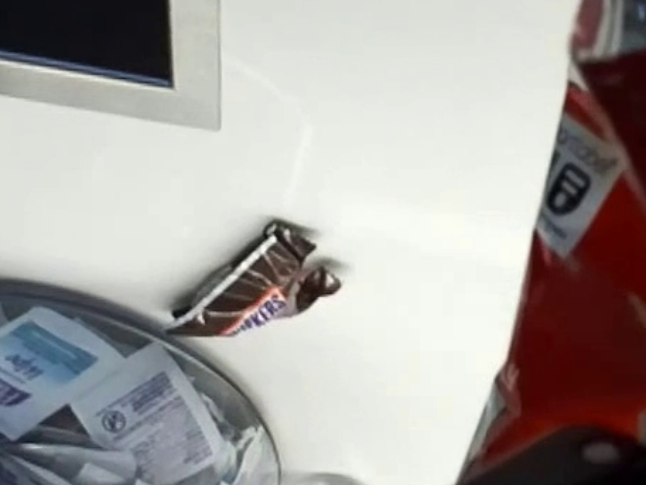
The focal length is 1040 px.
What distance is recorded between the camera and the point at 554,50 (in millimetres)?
366

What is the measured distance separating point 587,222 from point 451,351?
1.114 ft

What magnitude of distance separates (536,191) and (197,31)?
140 millimetres

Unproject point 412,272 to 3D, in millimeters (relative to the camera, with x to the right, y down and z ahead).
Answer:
(39, 13, 455)

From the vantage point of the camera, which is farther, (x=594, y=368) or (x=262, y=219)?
(x=262, y=219)

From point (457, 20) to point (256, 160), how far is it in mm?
105

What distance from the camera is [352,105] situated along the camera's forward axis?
1.313ft

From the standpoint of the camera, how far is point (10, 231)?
48.0 centimetres

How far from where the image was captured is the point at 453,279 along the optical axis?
1.489ft

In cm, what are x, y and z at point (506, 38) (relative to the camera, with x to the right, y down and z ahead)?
(6.5, -7.3, 36.7)

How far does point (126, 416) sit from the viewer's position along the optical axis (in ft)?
1.546

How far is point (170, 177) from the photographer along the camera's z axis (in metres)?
0.442

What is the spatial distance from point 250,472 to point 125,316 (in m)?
0.096

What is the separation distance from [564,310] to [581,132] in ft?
0.090

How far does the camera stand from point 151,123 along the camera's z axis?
1.395 feet

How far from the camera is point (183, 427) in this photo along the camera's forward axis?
19.15 inches

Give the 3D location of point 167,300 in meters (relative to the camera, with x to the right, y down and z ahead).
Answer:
(-0.067, 0.026, 0.493)

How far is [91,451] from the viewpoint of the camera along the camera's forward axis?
0.456 metres

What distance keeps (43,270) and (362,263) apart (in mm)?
142
